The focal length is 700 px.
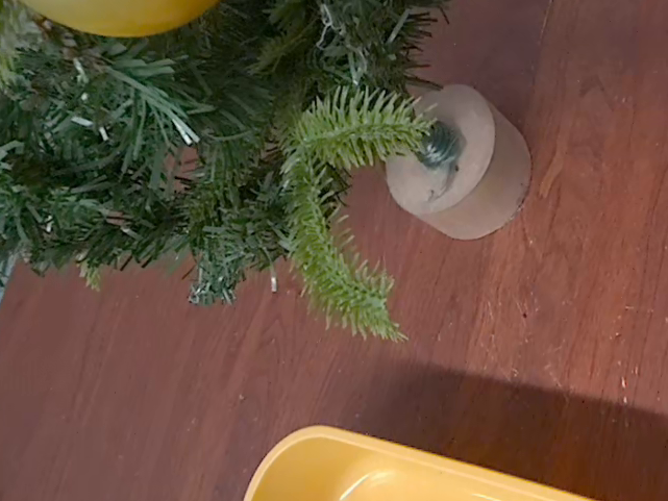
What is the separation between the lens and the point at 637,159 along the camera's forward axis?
36.3 cm

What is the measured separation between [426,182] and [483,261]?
0.198ft

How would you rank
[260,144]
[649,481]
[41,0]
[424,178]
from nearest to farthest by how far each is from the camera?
[41,0] → [260,144] → [649,481] → [424,178]

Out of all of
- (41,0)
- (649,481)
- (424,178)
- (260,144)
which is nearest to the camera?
(41,0)

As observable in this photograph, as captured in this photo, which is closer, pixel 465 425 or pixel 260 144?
pixel 260 144

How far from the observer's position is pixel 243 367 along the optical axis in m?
0.53

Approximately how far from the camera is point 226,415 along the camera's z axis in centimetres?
53.2

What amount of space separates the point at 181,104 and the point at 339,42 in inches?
1.98

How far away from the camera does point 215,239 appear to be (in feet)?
0.92

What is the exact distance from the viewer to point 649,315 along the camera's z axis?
0.34 meters

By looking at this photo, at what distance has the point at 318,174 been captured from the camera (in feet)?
0.77

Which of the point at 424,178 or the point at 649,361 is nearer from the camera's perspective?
the point at 649,361

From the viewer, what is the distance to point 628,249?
356mm

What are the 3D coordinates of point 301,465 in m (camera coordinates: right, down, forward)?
(-0.012, 0.108, 0.404)

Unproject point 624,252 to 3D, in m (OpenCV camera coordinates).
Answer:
(0.158, 0.001, 0.358)

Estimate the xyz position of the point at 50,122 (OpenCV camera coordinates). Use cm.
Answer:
(-7.9, -3.6, 23.1)

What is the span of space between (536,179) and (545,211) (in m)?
0.02

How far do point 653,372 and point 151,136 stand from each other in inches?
10.02

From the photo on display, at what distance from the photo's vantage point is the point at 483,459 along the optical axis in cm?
38.9

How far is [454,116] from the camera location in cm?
39.2

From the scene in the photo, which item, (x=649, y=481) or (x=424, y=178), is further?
(x=424, y=178)

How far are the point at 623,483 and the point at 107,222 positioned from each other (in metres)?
0.26

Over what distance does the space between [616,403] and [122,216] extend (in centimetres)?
24.4
